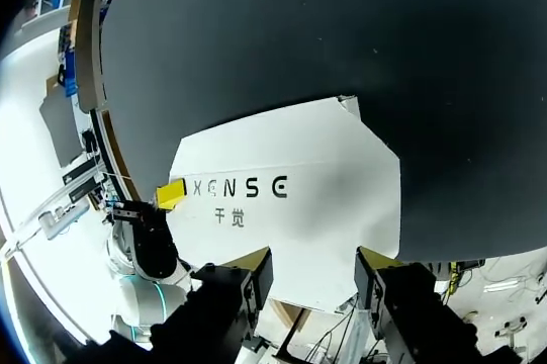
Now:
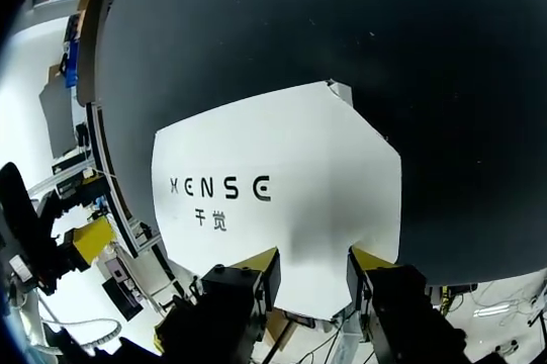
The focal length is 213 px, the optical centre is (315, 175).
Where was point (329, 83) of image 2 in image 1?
[339, 99]
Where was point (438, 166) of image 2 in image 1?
[435, 162]
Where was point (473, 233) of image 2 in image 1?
[469, 218]
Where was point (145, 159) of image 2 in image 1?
[160, 162]
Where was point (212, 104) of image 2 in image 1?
[230, 114]
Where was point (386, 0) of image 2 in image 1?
[386, 11]
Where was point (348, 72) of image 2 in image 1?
[353, 81]
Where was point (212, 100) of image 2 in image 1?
[227, 108]
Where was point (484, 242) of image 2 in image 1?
[480, 226]
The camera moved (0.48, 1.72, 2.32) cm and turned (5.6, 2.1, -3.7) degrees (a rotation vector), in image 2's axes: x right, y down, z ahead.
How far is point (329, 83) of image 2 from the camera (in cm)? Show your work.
Match in image 1: (339, 99)
Lens distortion: too large to triangulate
Depth ~ 11.1 cm
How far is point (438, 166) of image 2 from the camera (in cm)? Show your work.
Match in image 1: (435, 162)
Lens distortion: too large to triangulate
Depth ~ 13.2 cm
